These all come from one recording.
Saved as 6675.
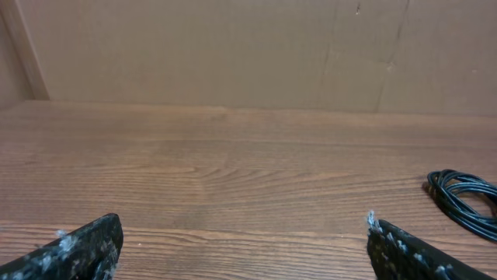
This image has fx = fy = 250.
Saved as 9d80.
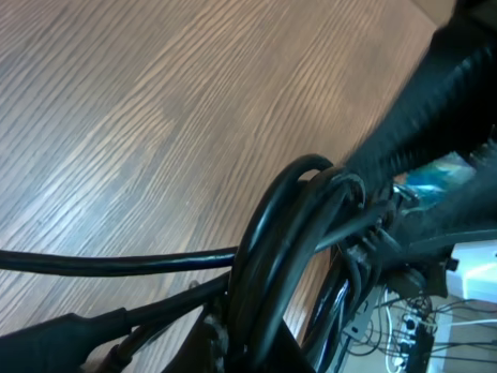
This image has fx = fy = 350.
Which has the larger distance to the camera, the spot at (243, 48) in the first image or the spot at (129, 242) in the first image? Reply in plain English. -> The more distant is the spot at (243, 48) in the first image.
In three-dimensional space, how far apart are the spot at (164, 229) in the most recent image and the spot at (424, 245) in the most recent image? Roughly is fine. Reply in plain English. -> Estimated: 33cm.
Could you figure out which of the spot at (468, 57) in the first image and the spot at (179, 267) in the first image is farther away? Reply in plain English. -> The spot at (468, 57) in the first image is farther.
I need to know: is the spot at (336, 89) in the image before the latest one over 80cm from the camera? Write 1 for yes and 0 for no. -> 0
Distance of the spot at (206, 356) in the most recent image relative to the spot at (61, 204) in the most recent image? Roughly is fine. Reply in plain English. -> I get 37cm.
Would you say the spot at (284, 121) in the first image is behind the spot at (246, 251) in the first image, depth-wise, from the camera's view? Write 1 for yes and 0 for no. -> 1
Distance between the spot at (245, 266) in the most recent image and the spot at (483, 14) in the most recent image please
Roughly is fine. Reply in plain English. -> It's about 12cm.
